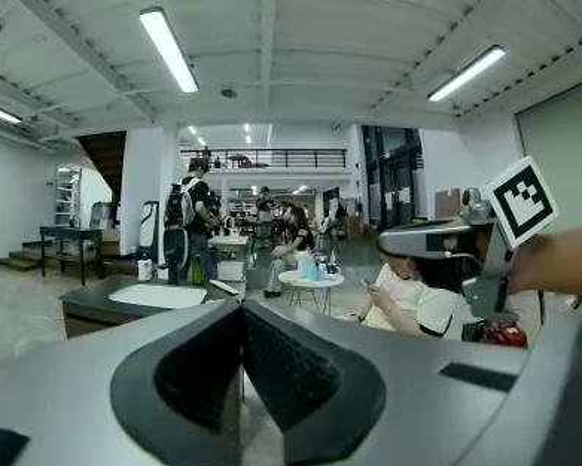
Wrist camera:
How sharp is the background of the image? Rather soft and low in detail.
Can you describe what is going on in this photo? This is a wide-angle view over a gripper's dark jaws into a large, open indoor space with white walls and a railed upper level. Several people are around, including one standing with a backpack and one seated on the right looking down at something in their hands. Tables, bottles and other items are spread across the room, and a hand is visible at the right edge near a black-and-white square marker.
At what distance from the camera does the point at (151, 295) appear? Approximately 0.93 m.
Estimate depth: the point at (356, 33). Approximately 1.70 m.
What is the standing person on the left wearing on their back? The standing person has a backpack on their back.
